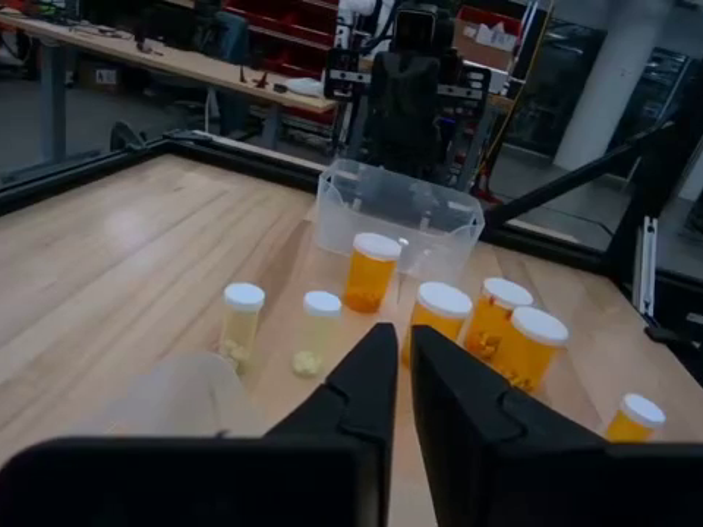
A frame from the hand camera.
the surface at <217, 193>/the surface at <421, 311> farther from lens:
The surface at <217, 193>.
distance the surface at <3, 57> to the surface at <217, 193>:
164 in.
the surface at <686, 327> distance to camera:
28 in.
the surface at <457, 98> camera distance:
21 in.
